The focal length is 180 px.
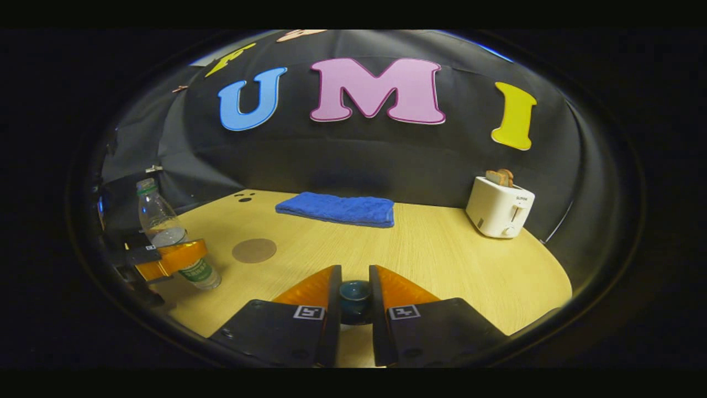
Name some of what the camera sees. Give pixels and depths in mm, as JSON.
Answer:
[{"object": "dark teacup lid", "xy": [354, 291], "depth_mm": 106}, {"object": "white toaster", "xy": [500, 208], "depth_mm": 320}, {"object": "folded blue towel", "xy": [335, 209], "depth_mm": 489}, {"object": "round brown coaster", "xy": [254, 250], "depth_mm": 307}]

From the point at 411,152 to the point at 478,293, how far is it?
442 mm

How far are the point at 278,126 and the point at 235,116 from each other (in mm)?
234

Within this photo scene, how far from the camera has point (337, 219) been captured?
449 mm

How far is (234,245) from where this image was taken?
311 mm

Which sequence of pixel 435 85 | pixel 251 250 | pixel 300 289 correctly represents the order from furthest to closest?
pixel 435 85 → pixel 251 250 → pixel 300 289

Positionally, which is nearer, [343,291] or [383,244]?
[343,291]

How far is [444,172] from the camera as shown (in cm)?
49.5

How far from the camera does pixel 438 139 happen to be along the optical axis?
442 mm

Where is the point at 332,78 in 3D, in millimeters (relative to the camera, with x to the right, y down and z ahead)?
(-66, -414, 393)

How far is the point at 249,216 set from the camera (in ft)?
1.47

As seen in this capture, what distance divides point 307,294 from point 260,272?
0.725 ft

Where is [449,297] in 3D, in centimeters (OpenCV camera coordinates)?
(14.6, 16.3, 20.8)

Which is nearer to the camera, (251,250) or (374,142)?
(251,250)

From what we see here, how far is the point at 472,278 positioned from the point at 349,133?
20.19 inches

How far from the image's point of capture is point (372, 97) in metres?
0.41

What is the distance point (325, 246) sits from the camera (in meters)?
0.35

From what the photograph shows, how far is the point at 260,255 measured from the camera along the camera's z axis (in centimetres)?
29.6
